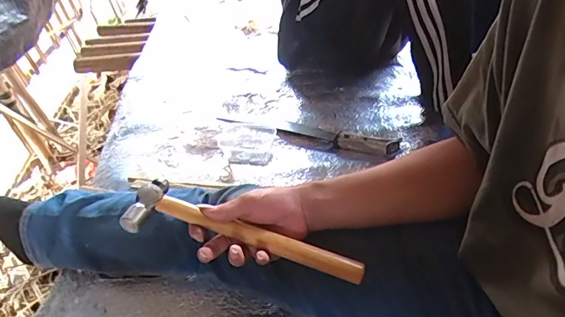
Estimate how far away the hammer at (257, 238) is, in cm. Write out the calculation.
Opposite edges: (125, 211), (364, 265)
Actual span across the line of sight ≈ 27.3 cm
Apparent span = √((364 − 125)² + (265 − 211)²) = 245 px
Focal length ≈ 410 px
Depth = focal length × actual span / apparent span = 410 × 27.3 / 245 = 45.7 cm
